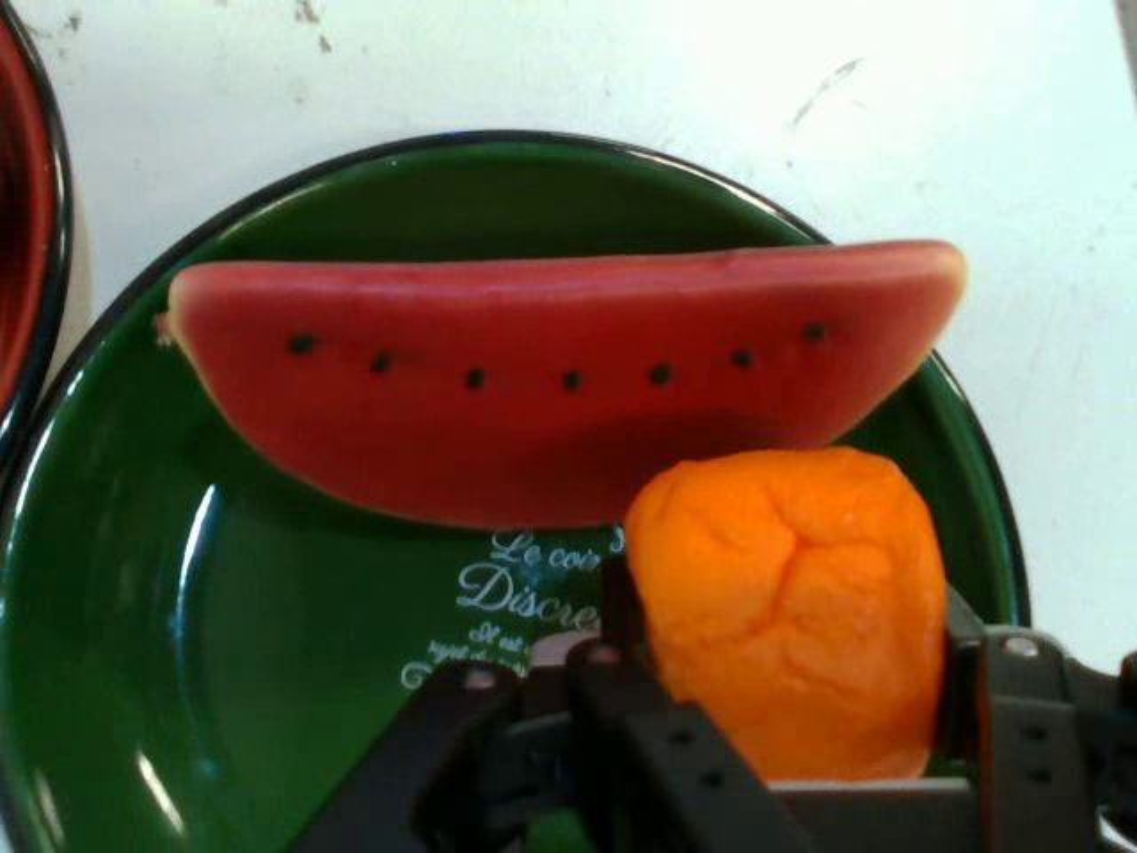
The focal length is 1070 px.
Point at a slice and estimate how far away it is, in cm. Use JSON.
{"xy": [549, 382], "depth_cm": 21.3}
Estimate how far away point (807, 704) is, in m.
0.15
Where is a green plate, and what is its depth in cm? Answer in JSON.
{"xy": [214, 605], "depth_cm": 25.5}
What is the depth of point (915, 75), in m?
0.31
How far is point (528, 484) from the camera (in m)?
0.24
